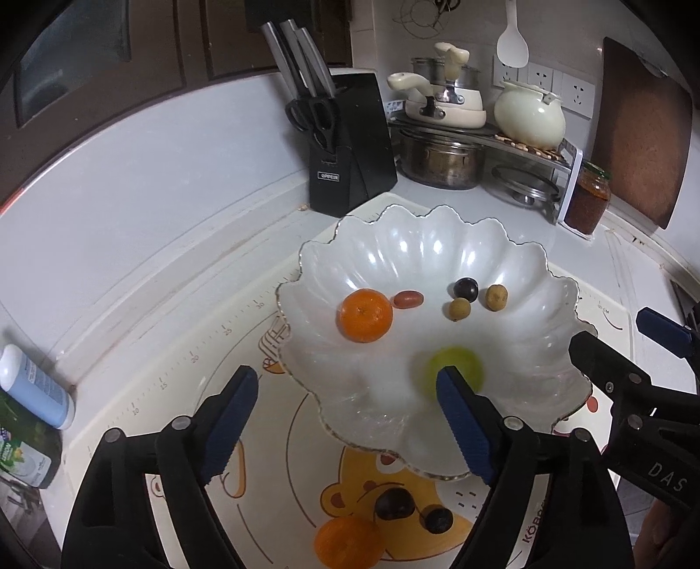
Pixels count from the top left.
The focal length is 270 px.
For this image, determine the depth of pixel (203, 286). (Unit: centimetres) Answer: 33.4 cm
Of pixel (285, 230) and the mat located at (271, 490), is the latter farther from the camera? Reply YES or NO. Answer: NO
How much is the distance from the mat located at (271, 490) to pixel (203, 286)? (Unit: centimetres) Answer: 27.4 cm
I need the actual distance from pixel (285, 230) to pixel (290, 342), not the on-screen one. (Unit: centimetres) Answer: 26.9 cm
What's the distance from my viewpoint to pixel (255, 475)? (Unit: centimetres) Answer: 17.3 cm
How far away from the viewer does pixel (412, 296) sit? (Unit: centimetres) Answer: 26.7 cm
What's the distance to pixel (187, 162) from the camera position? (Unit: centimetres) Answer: 27.7 cm
